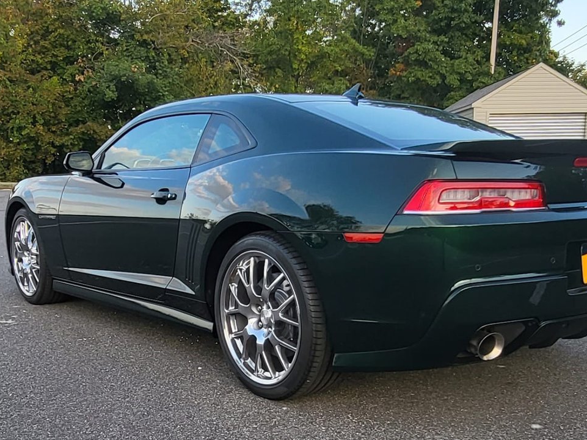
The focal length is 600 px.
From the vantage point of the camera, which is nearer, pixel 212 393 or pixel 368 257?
pixel 368 257

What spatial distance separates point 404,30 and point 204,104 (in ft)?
82.1

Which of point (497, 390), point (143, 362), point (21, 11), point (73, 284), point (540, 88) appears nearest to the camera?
point (497, 390)

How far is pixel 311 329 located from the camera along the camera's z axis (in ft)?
7.91

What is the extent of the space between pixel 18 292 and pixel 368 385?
3.36m

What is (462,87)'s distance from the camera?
88.1 feet

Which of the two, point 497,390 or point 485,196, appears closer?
point 485,196

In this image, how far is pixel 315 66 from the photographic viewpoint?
29141 mm

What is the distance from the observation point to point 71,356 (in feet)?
11.0

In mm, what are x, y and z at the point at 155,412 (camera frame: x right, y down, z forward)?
(-587, 826, 2593)

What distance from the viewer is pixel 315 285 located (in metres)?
2.41

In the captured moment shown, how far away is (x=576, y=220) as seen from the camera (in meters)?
2.25

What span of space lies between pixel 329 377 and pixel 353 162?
36.1 inches

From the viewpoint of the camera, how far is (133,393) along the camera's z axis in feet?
9.22

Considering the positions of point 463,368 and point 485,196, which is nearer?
point 485,196

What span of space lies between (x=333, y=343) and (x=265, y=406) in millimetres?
485

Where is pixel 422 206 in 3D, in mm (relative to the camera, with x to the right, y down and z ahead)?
(473, -49, 2150)

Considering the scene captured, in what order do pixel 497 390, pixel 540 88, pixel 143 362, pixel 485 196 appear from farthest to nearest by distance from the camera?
pixel 540 88 > pixel 143 362 > pixel 497 390 > pixel 485 196

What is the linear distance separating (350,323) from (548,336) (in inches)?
30.6

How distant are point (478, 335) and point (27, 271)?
3577 millimetres

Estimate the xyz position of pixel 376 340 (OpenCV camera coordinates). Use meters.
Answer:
(0.32, 0.47, 2.29)

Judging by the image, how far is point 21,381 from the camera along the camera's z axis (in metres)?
2.98

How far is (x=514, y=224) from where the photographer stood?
7.04ft
